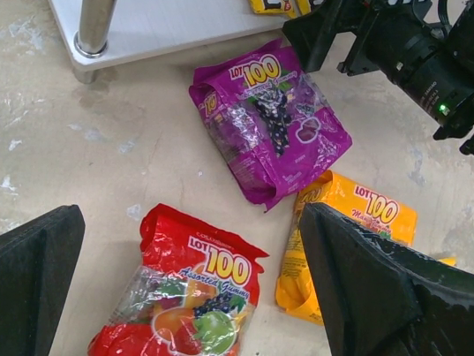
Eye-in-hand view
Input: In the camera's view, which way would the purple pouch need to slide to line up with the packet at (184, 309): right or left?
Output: left
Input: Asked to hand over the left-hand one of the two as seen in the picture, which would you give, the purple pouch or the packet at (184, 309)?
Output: the packet
